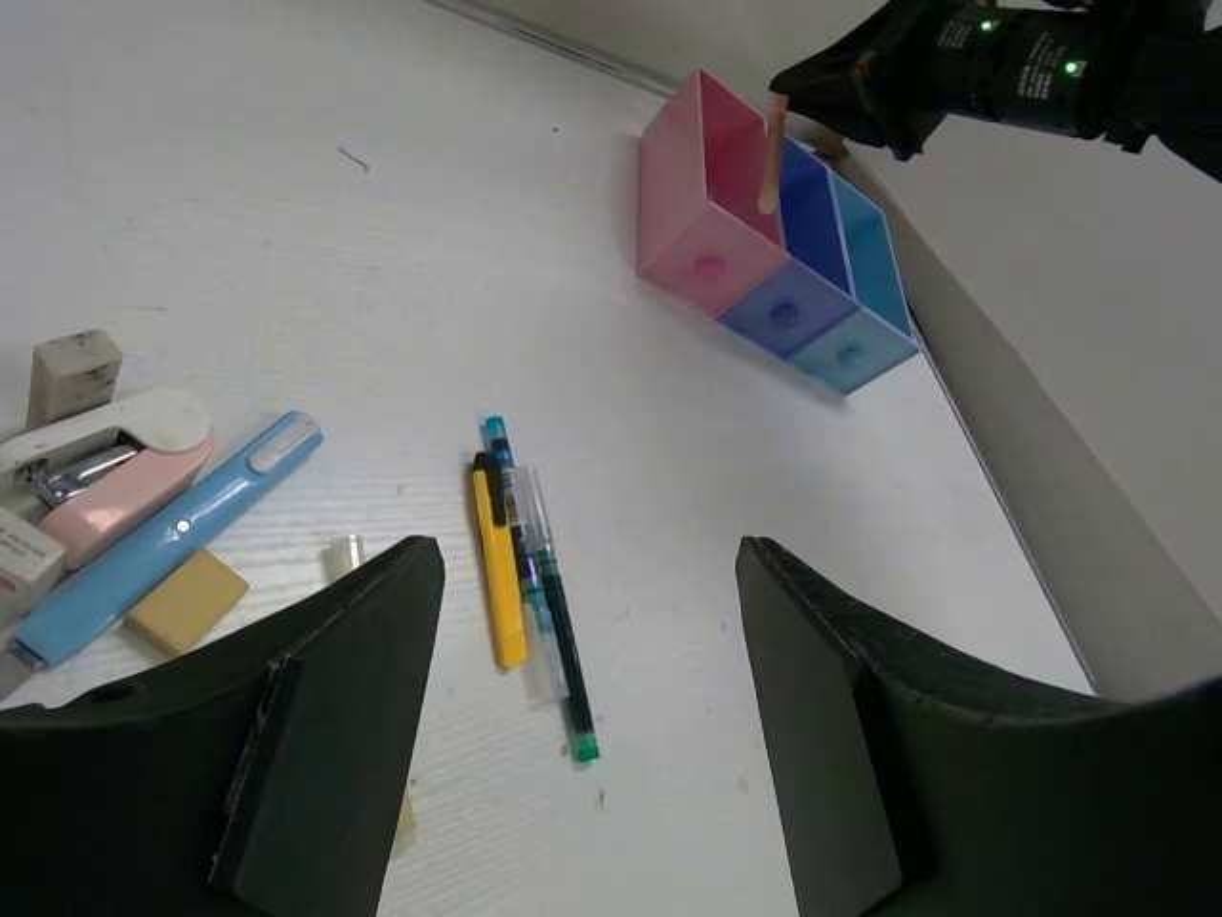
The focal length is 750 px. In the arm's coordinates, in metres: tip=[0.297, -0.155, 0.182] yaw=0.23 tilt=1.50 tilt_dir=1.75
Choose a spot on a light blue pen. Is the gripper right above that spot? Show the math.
Light blue pen: pixel (125, 574)
Where the gripper would land: (317, 738)
Gap right in the image ≈ -0.076 m
Gap up in the image ≈ 0.040 m
Image right, in the arm's axes = (cos(yaw), sin(yaw)) = (cos(0.23), sin(0.23)) = (0.974, 0.228)
Image up, in the arm's axes = (-sin(yaw), cos(yaw)) = (-0.228, 0.974)
Move = gap right × image right + gap up × image up = -0.076 × (0.974, 0.228) + 0.040 × (-0.228, 0.974) = (-0.083, 0.022) m
Goal = tip + move = (0.297, -0.155) + (-0.083, 0.022) = (0.214, -0.133) m
Distance to move = √((-0.083)² + 0.022²) = 0.086 m
Lined up (within 0.02 m)? 0.086 ≥ 0.02, so no
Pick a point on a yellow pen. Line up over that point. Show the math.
Yellow pen: pixel (485, 472)
Where the gripper would land: (317, 738)
Gap right in the image ≈ 0.050 m
Gap up in the image ≈ 0.128 m
Image right, in the arm's axes = (cos(yaw), sin(yaw)) = (cos(0.23), sin(0.23)) = (0.974, 0.228)
Image up, in the arm's axes = (-sin(yaw), cos(yaw)) = (-0.228, 0.974)
Move = gap right × image right + gap up × image up = 0.050 × (0.974, 0.228) + 0.128 × (-0.228, 0.974) = (0.020, 0.136) m
Goal = tip + move = (0.297, -0.155) + (0.020, 0.136) = (0.317, -0.019) m
Distance to move = √(0.020² + 0.136²) = 0.137 m
Lined up before moving (within 0.02 m)? 0.137 ≥ 0.02, so no
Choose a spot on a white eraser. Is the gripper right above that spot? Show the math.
White eraser: pixel (31, 554)
Where the gripper would land: (317, 738)
Gap right in the image ≈ -0.099 m
Gap up in the image ≈ 0.031 m
Image right, in the arm's axes = (cos(yaw), sin(yaw)) = (cos(0.23), sin(0.23)) = (0.974, 0.228)
Image up, in the arm's axes = (-sin(yaw), cos(yaw)) = (-0.228, 0.974)
Move = gap right × image right + gap up × image up = -0.099 × (0.974, 0.228) + 0.031 × (-0.228, 0.974) = (-0.103, 0.008) m
Goal = tip + move = (0.297, -0.155) + (-0.103, 0.008) = (0.194, -0.147) m
Distance to move = √((-0.103)² + 0.008²) = 0.103 m
Lined up (within 0.02 m)? 0.103 ≥ 0.02, so no
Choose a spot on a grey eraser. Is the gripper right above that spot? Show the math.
Grey eraser: pixel (73, 373)
Where the gripper would land: (317, 738)
Gap right in the image ≈ -0.107 m
Gap up in the image ≈ 0.081 m
Image right, in the arm's axes = (cos(yaw), sin(yaw)) = (cos(0.23), sin(0.23)) = (0.974, 0.228)
Image up, in the arm's axes = (-sin(yaw), cos(yaw)) = (-0.228, 0.974)
Move = gap right × image right + gap up × image up = -0.107 × (0.974, 0.228) + 0.081 × (-0.228, 0.974) = (-0.123, 0.054) m
Goal = tip + move = (0.297, -0.155) + (-0.123, 0.054) = (0.174, -0.101) m
Distance to move = √((-0.123)² + 0.054²) = 0.134 m
Lined up (within 0.02 m)? 0.134 ≥ 0.02, so no
